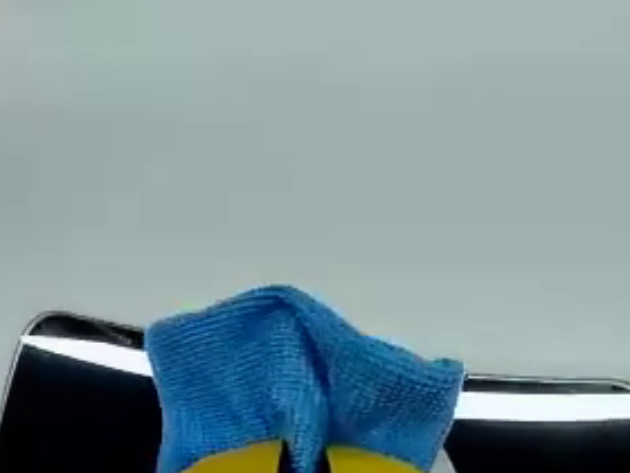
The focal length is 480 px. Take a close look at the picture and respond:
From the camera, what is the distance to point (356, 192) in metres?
0.177

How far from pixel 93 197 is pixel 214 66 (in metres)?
0.090

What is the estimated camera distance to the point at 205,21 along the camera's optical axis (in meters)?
0.250

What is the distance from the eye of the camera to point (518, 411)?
0.410ft

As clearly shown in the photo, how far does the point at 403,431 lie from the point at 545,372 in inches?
2.27

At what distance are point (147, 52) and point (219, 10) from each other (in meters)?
0.050

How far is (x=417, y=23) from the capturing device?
8.66 inches

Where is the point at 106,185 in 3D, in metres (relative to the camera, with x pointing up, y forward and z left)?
(0.023, 0.200, 0.094)

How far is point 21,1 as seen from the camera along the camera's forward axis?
13.19 inches

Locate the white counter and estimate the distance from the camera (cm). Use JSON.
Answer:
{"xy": [433, 70], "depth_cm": 20.2}

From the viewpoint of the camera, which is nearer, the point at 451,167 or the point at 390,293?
the point at 390,293

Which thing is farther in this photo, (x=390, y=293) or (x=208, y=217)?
(x=208, y=217)

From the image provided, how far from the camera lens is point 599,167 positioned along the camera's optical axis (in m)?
0.165

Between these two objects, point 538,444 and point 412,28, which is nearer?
point 538,444

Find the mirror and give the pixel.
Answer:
[556,465]

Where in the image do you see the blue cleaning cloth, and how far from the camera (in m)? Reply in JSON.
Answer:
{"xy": [298, 377], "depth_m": 0.107}

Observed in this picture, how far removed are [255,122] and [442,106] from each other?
8.1 centimetres

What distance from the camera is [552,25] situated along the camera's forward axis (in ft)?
0.681

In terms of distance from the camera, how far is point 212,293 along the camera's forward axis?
6.51 inches

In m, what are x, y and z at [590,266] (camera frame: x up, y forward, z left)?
(-0.011, 0.147, -0.098)
